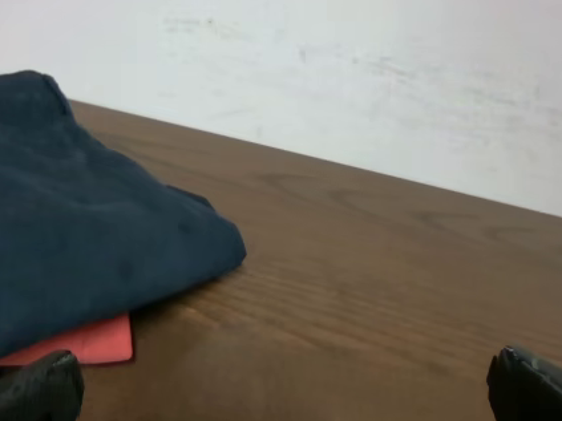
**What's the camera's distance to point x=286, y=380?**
Depth: 28.8 centimetres.

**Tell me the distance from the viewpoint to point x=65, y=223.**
It's roughly 24.4 centimetres from the lens.

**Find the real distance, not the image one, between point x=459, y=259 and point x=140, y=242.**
About 34.6 centimetres apart.

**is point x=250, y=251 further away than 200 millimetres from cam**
yes

